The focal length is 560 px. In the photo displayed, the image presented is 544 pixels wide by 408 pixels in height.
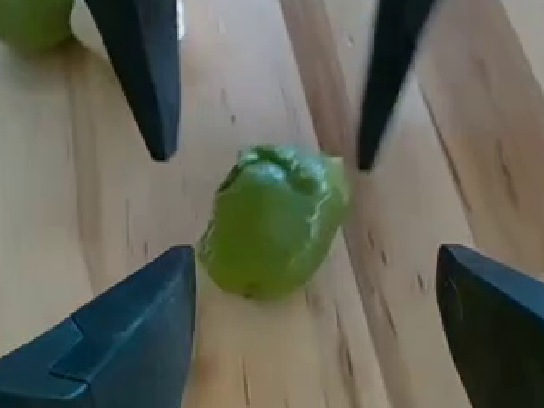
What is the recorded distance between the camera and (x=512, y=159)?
0.204m

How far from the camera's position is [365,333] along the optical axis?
19.3cm

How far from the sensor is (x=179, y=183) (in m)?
0.218

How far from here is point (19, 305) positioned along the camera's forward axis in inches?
8.33

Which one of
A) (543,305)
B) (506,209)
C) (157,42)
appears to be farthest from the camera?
(506,209)

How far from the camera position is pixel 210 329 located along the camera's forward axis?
200 millimetres

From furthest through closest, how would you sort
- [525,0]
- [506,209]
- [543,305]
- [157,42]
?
1. [525,0]
2. [506,209]
3. [157,42]
4. [543,305]

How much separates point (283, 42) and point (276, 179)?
0.086 metres

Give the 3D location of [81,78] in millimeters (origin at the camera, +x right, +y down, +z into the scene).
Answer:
(-82, -54, 237)

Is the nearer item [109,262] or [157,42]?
[157,42]

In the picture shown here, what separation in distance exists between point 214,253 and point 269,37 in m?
0.104

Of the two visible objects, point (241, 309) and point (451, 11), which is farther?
point (451, 11)

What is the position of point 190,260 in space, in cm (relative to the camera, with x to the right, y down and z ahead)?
(-1.4, 1.0, 9.8)

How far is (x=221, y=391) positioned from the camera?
0.194 meters

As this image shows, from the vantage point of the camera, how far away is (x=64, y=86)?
0.778 feet

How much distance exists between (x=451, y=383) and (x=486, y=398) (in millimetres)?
104

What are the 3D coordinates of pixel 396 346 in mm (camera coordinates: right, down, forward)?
(42, 48, 191)

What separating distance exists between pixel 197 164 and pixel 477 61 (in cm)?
11.7

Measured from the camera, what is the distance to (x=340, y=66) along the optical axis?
22.3 cm

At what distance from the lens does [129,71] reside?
141mm

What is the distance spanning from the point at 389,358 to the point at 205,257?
71 millimetres

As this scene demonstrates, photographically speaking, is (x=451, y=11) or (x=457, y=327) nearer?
(x=457, y=327)
